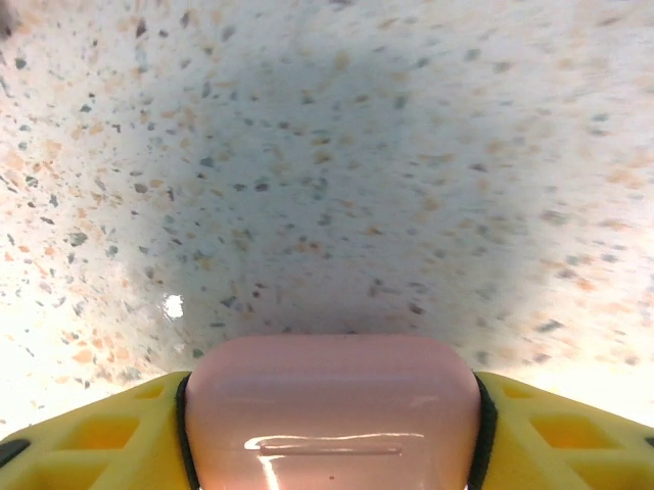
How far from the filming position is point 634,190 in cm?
8.7

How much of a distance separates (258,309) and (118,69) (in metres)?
0.06

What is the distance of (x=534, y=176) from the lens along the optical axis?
0.09m

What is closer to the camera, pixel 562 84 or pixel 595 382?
pixel 562 84

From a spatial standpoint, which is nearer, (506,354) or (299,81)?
(299,81)

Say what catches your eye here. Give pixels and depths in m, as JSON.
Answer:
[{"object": "coral-pink case", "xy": [332, 408], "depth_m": 0.069}]

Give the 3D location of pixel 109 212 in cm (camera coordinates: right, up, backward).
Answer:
(-4.9, 0.8, -9.0)

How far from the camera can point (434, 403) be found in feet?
0.23

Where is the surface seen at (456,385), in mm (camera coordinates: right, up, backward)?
(23, -25, -72)

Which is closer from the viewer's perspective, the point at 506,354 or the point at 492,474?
the point at 492,474

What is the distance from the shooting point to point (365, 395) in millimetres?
69

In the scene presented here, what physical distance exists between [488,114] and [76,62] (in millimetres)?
84

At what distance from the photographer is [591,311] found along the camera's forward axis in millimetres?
97

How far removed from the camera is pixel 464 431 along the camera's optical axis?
0.238ft

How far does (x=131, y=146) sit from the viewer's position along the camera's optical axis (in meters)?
0.09

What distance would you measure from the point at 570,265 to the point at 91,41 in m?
0.11

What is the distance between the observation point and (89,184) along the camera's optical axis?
0.09 metres

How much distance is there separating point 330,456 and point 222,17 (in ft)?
0.28
